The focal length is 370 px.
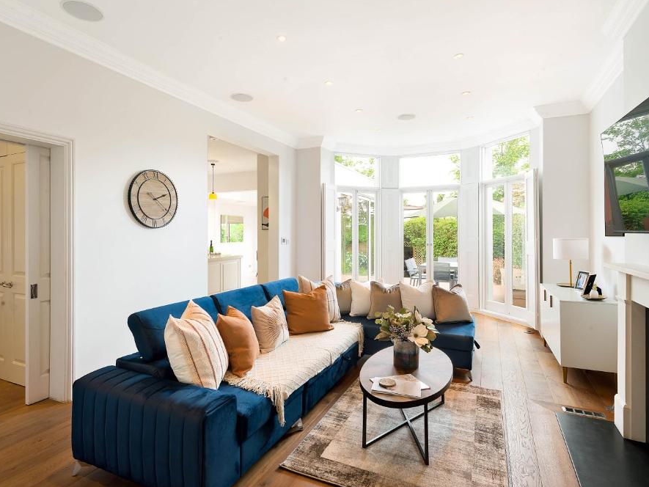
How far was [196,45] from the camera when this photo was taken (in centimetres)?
310

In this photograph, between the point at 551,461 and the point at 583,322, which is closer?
the point at 551,461

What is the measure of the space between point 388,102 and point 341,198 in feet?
7.90

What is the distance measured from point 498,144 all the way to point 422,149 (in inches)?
48.6

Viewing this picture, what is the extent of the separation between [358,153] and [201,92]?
132 inches

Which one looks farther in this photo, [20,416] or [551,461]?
[20,416]

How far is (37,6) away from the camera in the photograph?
250 cm

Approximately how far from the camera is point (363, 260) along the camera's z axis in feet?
22.6

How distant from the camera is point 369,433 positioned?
2.49 m

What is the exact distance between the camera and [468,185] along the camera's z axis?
638 cm

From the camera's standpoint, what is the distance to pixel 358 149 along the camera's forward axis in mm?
6725

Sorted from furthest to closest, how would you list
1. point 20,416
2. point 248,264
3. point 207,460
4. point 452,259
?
point 248,264, point 452,259, point 20,416, point 207,460

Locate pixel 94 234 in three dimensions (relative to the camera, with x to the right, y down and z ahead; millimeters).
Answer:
(-1916, -76, 3016)

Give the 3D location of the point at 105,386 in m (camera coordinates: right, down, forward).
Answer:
(-1.18, 0.77, 1.95)

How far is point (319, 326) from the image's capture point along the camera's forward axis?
11.6ft

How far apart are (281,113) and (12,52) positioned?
2917mm

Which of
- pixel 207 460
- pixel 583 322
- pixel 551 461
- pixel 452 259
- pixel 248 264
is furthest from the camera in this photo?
pixel 248 264

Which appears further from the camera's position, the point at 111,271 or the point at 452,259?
the point at 452,259

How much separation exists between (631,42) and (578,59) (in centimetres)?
96

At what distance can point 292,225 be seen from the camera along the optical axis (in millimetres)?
6068

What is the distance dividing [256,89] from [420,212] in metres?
3.91

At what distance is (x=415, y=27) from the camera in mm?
2916

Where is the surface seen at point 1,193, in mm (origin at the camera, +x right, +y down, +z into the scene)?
(-3041, -465, 3378)
